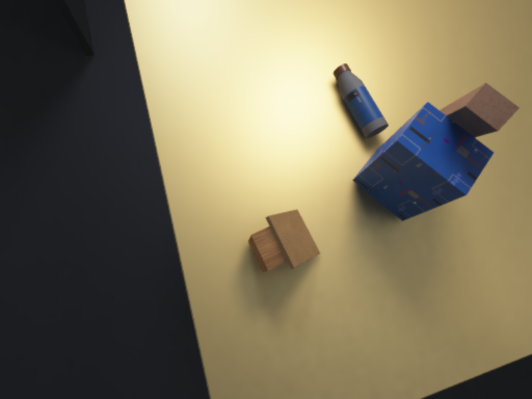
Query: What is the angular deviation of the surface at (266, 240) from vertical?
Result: About 90°.
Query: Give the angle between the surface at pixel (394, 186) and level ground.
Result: About 90°.
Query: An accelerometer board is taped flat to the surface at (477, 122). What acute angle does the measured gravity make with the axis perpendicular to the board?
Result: About 66°.
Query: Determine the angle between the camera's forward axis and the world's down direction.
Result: About 18°.
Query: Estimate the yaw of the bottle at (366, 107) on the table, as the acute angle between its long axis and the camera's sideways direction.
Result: About 64°.
